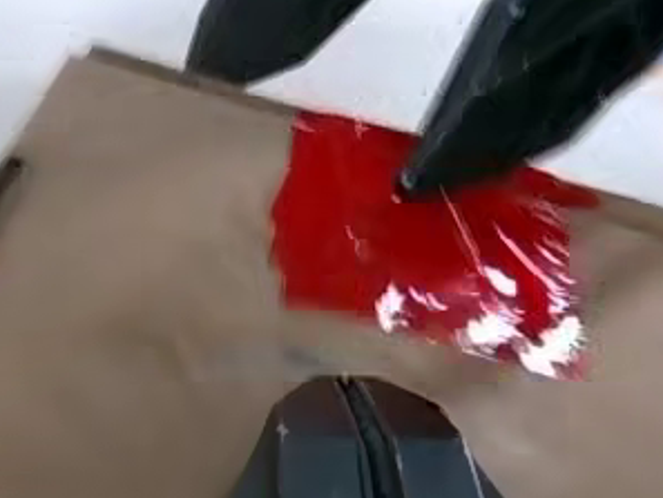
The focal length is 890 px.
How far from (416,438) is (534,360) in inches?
2.03

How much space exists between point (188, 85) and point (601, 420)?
8.4 cm

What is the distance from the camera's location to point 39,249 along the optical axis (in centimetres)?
11.6

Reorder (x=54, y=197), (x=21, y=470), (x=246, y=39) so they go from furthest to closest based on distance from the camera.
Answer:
1. (x=246, y=39)
2. (x=54, y=197)
3. (x=21, y=470)

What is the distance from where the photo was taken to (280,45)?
0.18 m

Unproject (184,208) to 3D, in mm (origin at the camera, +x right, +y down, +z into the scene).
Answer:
(-21, -6, 128)

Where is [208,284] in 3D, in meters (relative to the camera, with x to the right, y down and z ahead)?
(-0.017, 0.005, 0.118)

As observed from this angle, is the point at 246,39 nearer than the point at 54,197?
No

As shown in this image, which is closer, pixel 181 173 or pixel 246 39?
pixel 181 173

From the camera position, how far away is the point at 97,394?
10.0 cm

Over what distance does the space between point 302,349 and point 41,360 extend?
33 millimetres

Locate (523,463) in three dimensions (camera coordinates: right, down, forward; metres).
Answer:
(0.023, 0.026, 0.107)

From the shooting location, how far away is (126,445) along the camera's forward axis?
9.5 centimetres

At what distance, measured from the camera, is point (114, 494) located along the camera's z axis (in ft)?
0.30

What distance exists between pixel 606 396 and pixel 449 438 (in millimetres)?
51

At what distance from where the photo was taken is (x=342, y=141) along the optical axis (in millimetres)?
143

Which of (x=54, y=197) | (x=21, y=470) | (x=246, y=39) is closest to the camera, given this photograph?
(x=21, y=470)

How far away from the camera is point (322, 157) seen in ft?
0.46

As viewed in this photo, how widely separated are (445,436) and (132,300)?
5.2 centimetres

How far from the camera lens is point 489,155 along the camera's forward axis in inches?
5.59

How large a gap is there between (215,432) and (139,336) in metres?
0.02

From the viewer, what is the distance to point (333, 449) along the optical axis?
2.83 inches

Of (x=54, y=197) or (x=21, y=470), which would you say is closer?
(x=21, y=470)
